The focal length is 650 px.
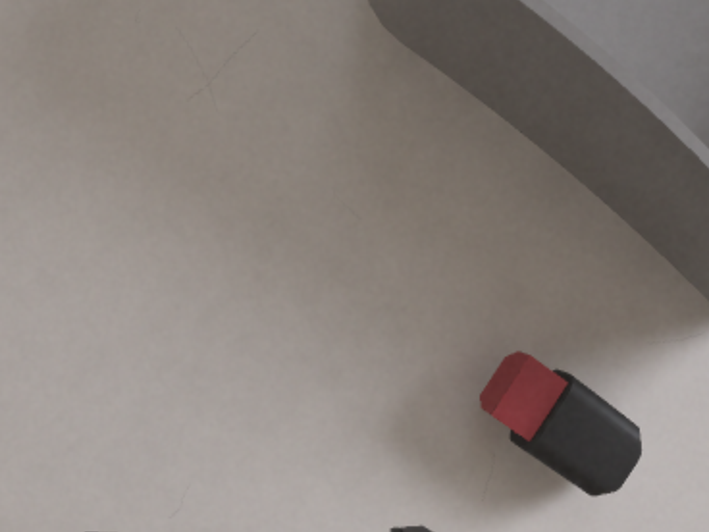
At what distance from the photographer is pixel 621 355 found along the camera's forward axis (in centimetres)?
17.6

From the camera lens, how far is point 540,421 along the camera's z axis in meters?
0.156

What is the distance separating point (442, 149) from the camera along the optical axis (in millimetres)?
169

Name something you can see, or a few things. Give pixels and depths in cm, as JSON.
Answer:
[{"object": "plug", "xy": [563, 425], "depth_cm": 15.5}]

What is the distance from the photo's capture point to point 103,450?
0.157 meters

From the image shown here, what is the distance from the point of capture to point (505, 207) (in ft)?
0.562
